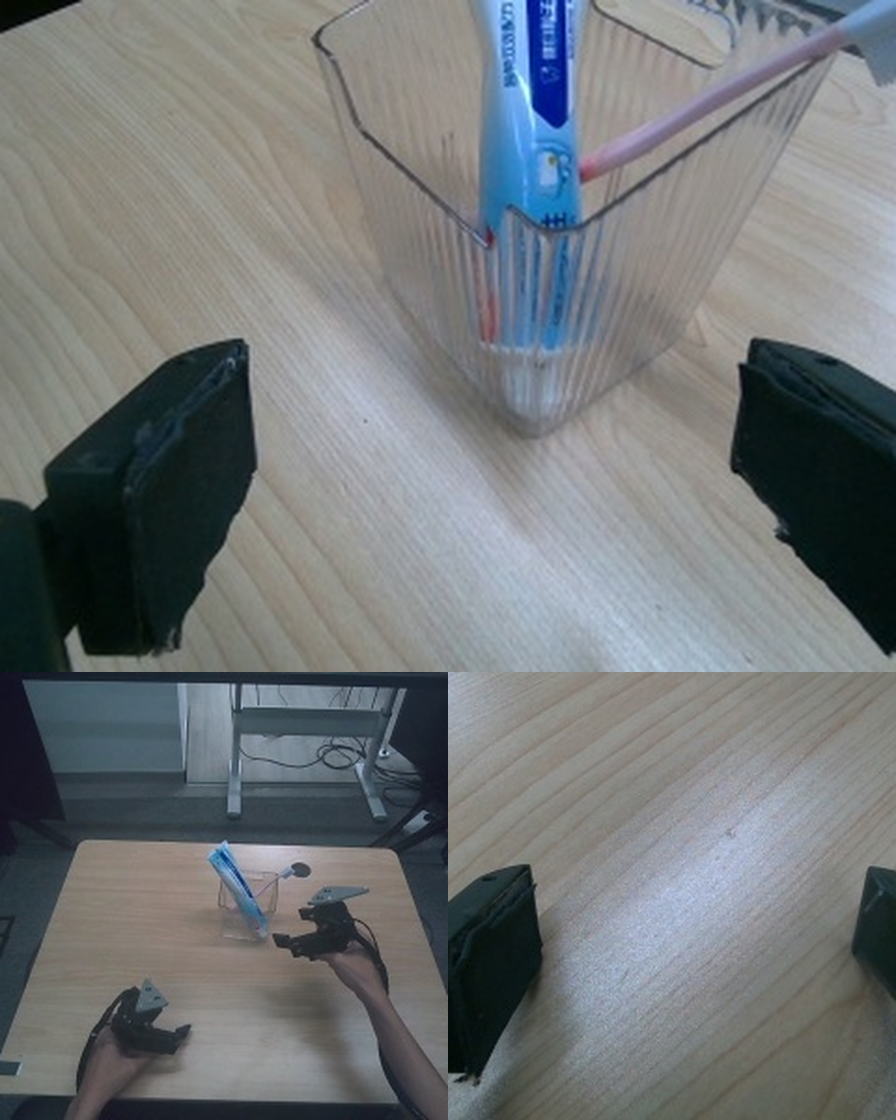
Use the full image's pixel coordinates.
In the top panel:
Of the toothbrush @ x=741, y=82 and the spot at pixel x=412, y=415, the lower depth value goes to the toothbrush @ x=741, y=82.
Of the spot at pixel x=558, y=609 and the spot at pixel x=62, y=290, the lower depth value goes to the spot at pixel x=558, y=609.
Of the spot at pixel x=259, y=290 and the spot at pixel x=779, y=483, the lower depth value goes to the spot at pixel x=779, y=483.
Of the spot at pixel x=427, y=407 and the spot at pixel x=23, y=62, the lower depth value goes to the spot at pixel x=427, y=407.
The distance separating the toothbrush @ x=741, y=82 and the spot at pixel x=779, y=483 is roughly 11 cm.
